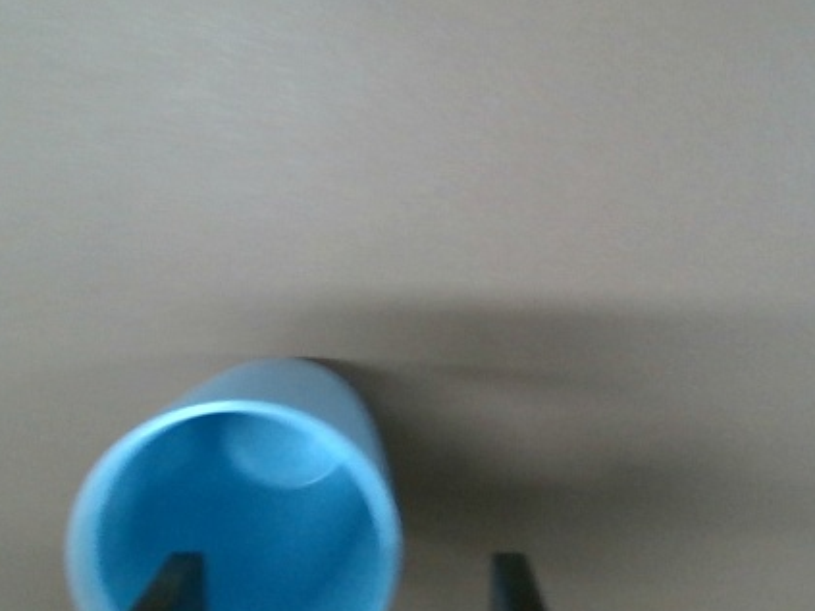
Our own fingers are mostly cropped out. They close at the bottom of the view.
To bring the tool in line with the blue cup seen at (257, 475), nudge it left.
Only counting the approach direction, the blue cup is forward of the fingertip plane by one hundred ten millimetres.
